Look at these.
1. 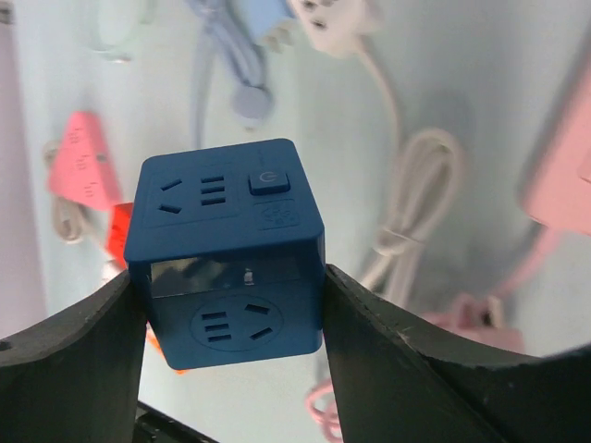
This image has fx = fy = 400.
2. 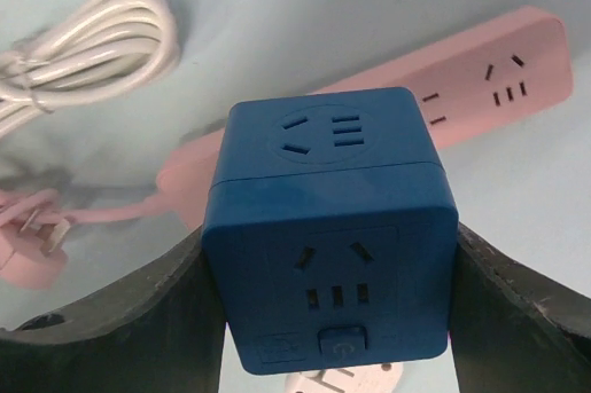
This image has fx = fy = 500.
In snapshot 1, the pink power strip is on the right.
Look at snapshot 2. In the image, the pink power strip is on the right.
